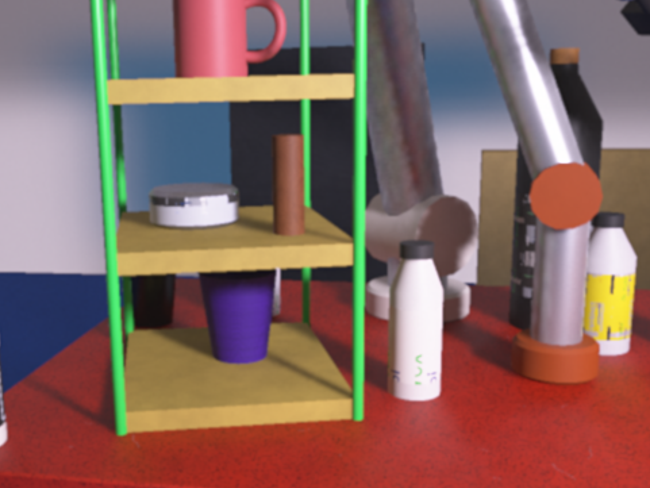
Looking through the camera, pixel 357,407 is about 0.689 metres away.
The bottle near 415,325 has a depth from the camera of 0.726 metres.
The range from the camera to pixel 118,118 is 0.837 metres.
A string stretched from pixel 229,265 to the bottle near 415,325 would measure 0.182 metres.
